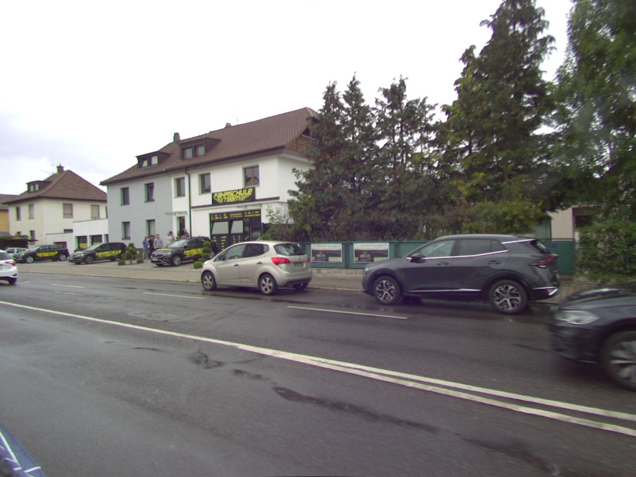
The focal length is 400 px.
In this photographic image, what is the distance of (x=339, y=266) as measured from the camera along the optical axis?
49.5ft

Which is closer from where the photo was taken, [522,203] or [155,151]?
[522,203]

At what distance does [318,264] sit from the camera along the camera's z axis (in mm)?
15583

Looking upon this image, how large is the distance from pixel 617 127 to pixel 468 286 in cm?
705

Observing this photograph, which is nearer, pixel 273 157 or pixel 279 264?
pixel 279 264

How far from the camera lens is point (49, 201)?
42.8 metres

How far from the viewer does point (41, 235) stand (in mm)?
42217

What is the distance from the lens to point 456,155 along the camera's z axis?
1412cm

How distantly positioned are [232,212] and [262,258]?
1498 cm

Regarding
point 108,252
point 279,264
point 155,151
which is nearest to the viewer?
point 279,264

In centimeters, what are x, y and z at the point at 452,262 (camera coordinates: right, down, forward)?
(293, 51, 869)

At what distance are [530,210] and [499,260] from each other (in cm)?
395

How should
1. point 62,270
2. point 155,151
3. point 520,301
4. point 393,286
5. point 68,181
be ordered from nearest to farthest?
1. point 520,301
2. point 393,286
3. point 62,270
4. point 155,151
5. point 68,181

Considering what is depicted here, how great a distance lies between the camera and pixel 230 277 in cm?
1254

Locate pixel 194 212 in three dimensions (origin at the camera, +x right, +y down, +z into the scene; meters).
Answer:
(-8.88, -1.81, 28.39)

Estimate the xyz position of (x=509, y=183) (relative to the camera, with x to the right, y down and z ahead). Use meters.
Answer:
(6.17, -1.74, 12.82)

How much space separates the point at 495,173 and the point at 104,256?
89.8 ft

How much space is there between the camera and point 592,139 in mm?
10375

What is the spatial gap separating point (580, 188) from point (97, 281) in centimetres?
1886

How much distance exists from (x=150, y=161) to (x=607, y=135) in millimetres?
31855

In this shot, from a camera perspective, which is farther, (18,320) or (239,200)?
(239,200)

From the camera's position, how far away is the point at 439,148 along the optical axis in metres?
14.9

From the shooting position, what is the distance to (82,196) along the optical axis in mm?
45465
